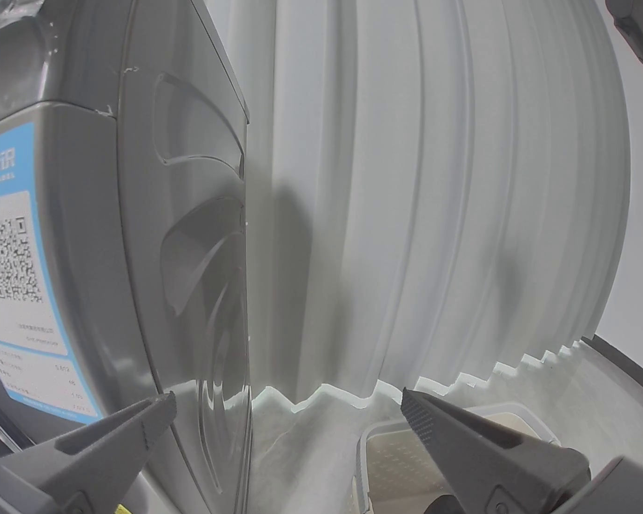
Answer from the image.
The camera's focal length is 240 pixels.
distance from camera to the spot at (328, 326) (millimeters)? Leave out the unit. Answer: 727
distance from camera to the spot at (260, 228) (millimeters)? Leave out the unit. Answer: 609
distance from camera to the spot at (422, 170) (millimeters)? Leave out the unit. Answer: 682
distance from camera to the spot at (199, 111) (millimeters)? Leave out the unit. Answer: 139
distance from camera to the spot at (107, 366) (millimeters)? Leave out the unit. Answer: 59
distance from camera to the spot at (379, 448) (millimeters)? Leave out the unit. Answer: 354
